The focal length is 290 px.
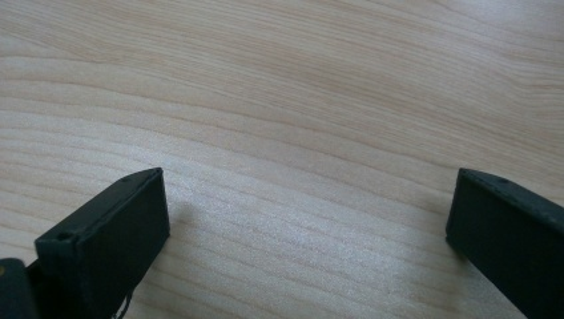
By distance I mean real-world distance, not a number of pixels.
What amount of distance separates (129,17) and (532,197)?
174 millimetres

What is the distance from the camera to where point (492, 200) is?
69 millimetres

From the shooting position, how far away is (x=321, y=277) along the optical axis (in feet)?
0.30

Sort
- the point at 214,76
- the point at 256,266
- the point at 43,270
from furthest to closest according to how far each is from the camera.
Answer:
the point at 214,76 > the point at 256,266 > the point at 43,270

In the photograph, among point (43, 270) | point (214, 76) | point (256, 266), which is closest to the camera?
point (43, 270)

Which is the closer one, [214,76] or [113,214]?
[113,214]

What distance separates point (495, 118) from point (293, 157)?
84 mm

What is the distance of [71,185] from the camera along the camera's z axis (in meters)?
0.10

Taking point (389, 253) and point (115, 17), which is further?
point (115, 17)

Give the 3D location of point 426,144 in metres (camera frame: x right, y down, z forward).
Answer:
(0.056, -0.006, 0.111)

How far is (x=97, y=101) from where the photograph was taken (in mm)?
121

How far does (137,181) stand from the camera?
0.07m

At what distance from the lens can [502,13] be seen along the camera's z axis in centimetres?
14.5

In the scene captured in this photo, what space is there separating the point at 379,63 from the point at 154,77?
100mm

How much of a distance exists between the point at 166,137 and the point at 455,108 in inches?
4.64

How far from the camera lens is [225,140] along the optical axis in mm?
113

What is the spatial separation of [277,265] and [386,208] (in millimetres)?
42

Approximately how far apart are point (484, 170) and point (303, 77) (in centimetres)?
7.9

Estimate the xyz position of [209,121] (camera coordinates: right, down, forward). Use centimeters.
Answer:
(-2.9, -1.5, 11.7)

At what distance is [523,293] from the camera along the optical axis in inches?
2.45

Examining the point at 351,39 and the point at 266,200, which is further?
the point at 351,39

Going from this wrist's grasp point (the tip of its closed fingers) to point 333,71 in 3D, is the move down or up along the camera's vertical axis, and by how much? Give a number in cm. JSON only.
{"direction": "up", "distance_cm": 4.6}

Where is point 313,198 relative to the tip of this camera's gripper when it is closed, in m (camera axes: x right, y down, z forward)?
(0.002, 0.007, -0.011)

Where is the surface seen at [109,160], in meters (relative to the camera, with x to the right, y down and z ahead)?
(-0.065, 0.000, 0.109)

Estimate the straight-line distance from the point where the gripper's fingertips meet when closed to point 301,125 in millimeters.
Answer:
20

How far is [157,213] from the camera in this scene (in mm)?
77

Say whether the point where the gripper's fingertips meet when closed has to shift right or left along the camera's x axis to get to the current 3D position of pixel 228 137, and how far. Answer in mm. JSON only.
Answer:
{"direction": "left", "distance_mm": 30}
